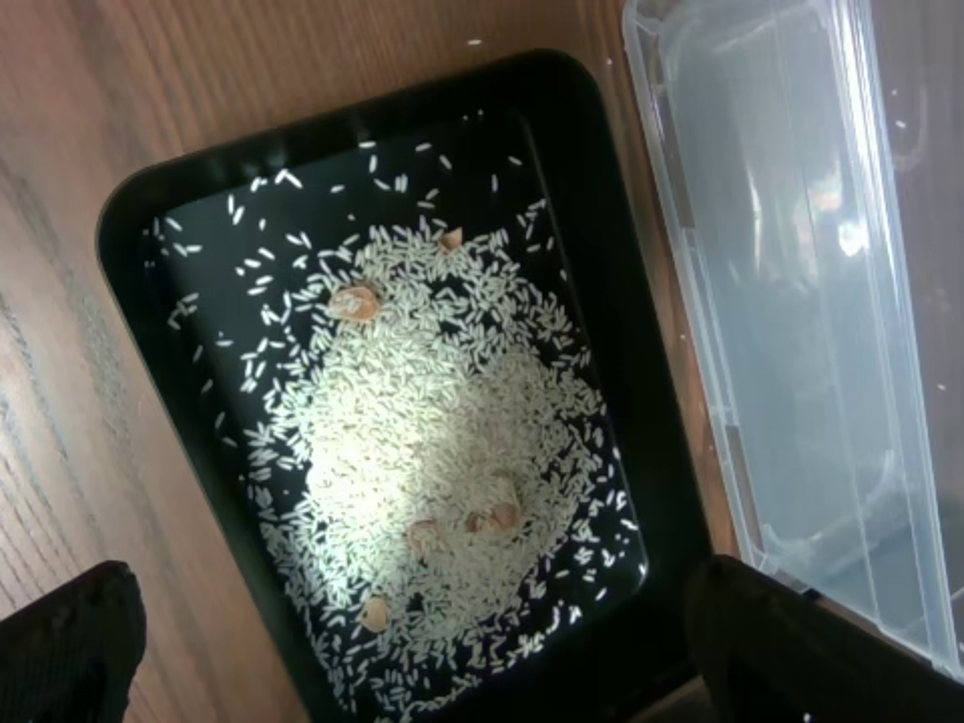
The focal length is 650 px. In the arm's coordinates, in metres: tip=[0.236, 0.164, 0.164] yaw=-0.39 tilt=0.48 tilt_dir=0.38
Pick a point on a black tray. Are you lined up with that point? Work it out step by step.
Black tray: pixel (613, 661)
Going straight down, the gripper lands at: (255, 393)
Error right in the image: about 0.170 m
Error up in the image: about -0.143 m
Image right, in the arm's axes = (cos(yaw), sin(yaw)) = (cos(-0.39), sin(-0.39)) = (0.925, -0.380)
Image up, in the arm's axes = (-sin(yaw), cos(yaw)) = (0.380, 0.925)
Move = error right * image right + error up * image up = 0.170 * (0.925, -0.380) + (-0.143) * (0.380, 0.925) = (0.103, -0.197) m
New position = tip + move = (0.236, 0.164) + (0.103, -0.197) = (0.339, -0.033) m
Length of the move = sqrt(0.103^2 + (-0.197)^2) = 0.222 m
Lined up (within 0.02 m)? 0.222 >= 0.02, so no
